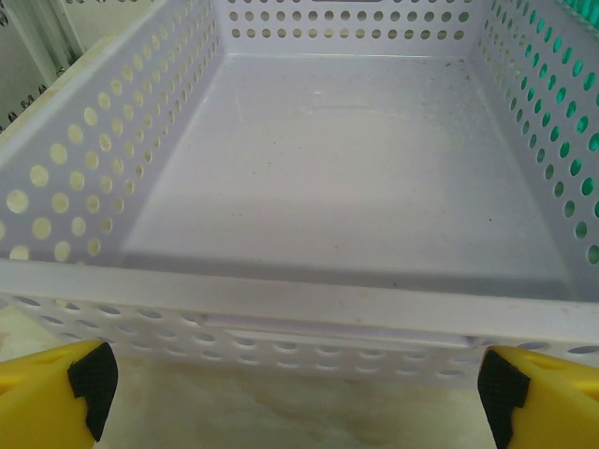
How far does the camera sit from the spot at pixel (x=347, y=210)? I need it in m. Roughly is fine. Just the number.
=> 0.22
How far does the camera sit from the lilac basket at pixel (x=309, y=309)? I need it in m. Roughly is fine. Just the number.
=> 0.09
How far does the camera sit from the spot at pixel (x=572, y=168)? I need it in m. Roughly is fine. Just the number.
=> 0.19
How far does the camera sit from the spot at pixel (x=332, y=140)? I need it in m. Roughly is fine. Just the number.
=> 0.27
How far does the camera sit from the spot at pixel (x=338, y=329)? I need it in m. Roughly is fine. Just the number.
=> 0.09
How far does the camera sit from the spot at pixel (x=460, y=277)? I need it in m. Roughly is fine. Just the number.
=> 0.18
